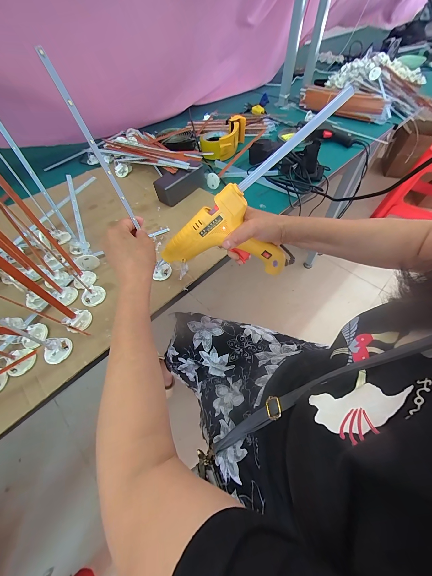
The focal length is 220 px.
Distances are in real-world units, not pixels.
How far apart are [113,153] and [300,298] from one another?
1133mm

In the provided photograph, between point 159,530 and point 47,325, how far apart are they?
0.345 metres

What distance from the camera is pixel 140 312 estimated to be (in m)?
0.240

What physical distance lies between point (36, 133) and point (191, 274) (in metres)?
0.760

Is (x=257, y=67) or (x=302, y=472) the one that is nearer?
(x=302, y=472)

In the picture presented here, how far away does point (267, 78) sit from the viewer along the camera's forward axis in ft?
3.836

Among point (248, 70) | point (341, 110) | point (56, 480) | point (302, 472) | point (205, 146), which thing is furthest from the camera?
point (248, 70)

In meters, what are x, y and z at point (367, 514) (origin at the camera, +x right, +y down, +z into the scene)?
(0.067, 0.100, 0.096)

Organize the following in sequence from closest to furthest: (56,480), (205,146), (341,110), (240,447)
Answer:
1. (240,447)
2. (205,146)
3. (341,110)
4. (56,480)

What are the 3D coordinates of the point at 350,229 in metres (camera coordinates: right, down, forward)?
(0.197, -0.085, 0.320)

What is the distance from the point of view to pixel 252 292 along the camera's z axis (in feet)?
4.249

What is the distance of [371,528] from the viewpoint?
91 millimetres

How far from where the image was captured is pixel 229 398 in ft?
1.417

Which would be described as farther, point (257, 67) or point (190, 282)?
point (257, 67)

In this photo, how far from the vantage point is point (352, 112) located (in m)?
0.833

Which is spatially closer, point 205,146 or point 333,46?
point 205,146

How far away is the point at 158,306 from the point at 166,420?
0.207 metres

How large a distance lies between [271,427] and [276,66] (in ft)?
5.332

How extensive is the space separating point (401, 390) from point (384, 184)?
8.604 ft

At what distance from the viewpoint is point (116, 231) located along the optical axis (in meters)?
0.275

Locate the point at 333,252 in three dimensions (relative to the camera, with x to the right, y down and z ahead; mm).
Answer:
(184, -56, 341)

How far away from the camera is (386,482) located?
0.102 meters

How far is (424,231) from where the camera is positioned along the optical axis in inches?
11.39
